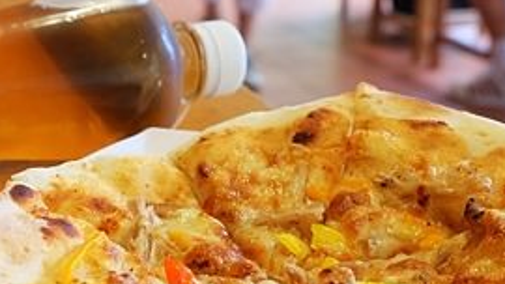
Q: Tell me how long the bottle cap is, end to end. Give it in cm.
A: 3.2 cm.
